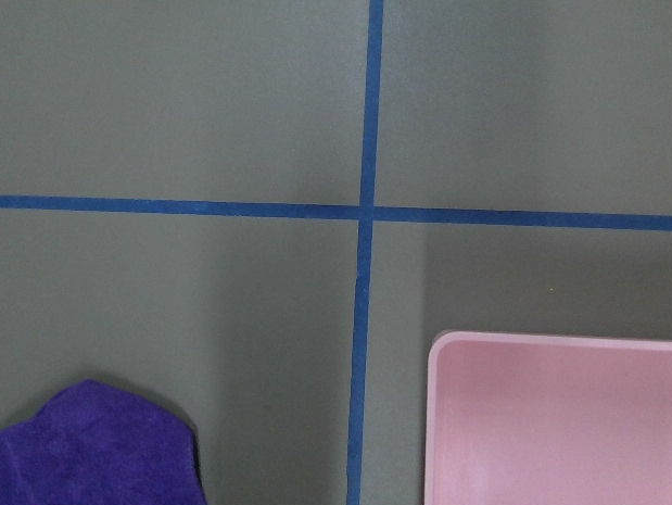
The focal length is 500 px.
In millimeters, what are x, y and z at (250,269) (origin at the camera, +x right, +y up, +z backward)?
(-62, -13, -363)

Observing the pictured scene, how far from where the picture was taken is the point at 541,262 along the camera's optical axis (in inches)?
13.37

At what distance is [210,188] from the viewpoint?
14.51 inches

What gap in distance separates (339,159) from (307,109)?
0.044 meters

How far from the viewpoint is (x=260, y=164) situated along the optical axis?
0.365 m

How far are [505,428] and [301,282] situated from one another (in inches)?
6.68

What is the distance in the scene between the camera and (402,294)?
349 millimetres

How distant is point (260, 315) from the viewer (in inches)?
14.19

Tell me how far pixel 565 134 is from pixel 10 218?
41.2 cm

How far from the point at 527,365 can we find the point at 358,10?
27.5 centimetres

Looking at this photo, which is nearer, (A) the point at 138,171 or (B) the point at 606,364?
(B) the point at 606,364

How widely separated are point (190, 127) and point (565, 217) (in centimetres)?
27.4

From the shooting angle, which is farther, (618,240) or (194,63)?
(194,63)

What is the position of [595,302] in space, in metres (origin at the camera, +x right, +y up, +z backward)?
(0.174, -0.033, -0.334)

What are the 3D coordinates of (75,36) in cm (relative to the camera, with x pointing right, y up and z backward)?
(-20.1, 16.6, -38.6)

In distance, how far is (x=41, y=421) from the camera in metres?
0.352

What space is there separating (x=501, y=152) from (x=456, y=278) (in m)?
0.092

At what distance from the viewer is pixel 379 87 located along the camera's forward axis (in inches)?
14.08

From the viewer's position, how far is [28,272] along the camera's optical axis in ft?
1.255

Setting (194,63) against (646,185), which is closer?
(646,185)

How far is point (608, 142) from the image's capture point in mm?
338
